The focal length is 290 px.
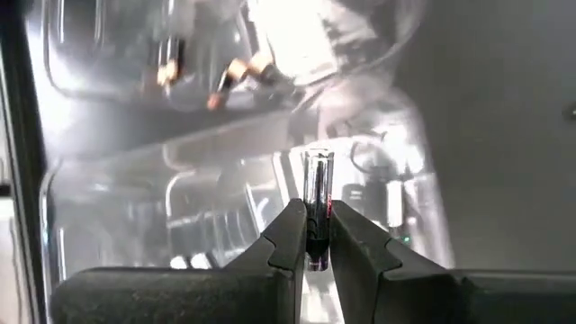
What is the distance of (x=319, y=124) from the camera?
24.9 cm

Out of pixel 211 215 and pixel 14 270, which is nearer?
pixel 211 215

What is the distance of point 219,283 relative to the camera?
35 mm

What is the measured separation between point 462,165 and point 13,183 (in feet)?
1.66

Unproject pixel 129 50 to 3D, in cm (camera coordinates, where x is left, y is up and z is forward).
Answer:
(18.3, 13.0, 32.6)

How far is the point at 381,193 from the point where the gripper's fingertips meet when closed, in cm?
13.8

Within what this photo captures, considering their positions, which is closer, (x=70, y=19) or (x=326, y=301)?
(x=326, y=301)

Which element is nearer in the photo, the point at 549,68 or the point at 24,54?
the point at 549,68

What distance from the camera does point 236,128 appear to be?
0.900 ft

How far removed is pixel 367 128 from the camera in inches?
9.38

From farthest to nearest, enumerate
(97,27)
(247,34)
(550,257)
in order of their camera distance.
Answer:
(97,27)
(247,34)
(550,257)

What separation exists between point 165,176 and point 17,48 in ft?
1.08

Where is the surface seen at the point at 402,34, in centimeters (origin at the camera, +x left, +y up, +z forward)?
(-9.1, 10.6, 23.4)

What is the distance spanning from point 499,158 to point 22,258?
1.690 ft

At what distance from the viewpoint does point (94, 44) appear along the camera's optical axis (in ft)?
1.15

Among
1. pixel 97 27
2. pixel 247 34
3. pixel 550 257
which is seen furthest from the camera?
pixel 97 27

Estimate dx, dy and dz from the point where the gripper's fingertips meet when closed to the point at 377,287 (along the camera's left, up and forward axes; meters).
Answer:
(-0.008, -0.006, -0.050)

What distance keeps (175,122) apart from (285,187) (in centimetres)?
13.9

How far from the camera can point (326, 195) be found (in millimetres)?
98

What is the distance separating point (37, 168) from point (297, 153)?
1.180 feet

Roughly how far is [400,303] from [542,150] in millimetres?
219

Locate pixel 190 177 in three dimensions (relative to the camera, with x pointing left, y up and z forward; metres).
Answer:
(0.100, -0.012, 0.290)

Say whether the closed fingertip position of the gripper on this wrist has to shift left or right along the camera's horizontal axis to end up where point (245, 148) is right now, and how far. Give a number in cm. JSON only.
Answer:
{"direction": "left", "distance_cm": 5.2}

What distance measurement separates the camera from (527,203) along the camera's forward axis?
202mm

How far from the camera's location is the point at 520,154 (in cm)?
20.4

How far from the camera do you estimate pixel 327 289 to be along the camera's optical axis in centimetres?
24.2

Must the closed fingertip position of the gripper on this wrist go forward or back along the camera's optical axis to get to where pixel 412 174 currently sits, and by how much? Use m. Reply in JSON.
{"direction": "forward", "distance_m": 0.117}
